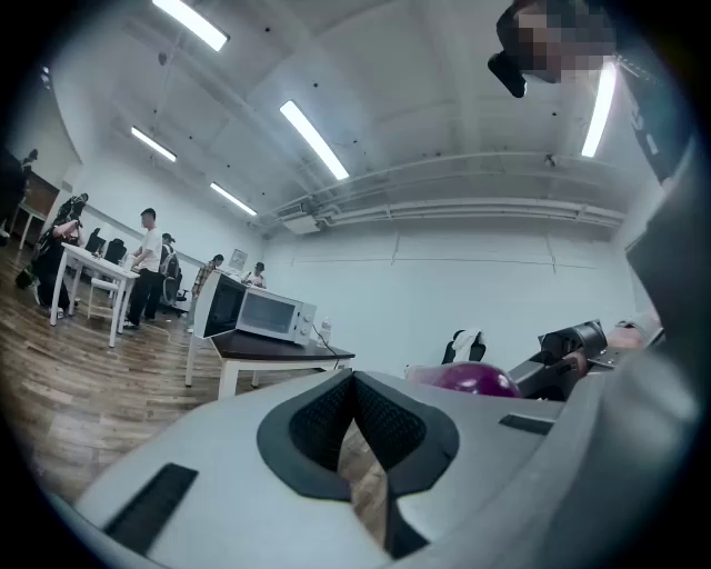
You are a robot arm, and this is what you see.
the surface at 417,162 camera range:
180.5 cm
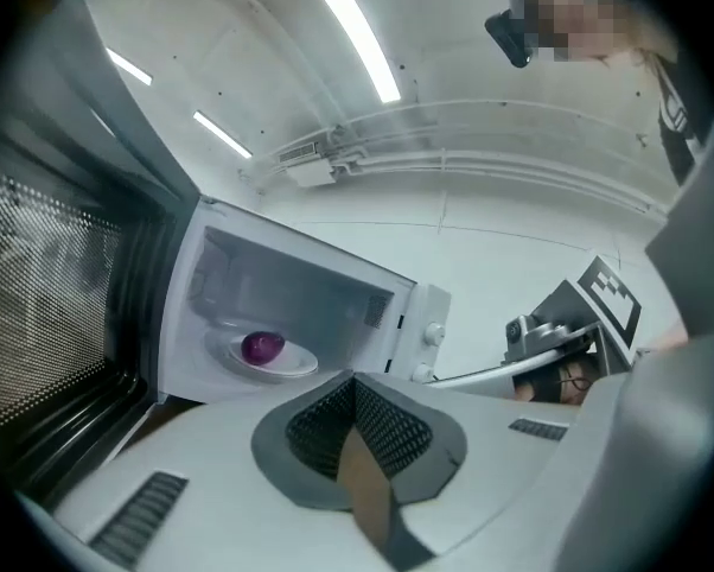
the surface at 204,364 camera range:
18.0 cm
